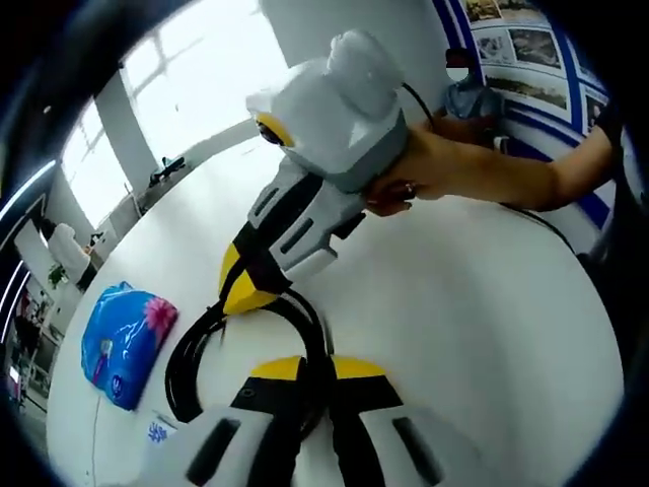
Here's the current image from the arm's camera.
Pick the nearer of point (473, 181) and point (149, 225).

point (473, 181)

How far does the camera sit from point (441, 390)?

9.0cm

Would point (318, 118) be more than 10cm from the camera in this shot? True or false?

false

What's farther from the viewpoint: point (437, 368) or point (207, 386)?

point (207, 386)

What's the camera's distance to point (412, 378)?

10.1cm

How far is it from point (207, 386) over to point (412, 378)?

14.3cm

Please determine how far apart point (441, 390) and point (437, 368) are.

1.4cm

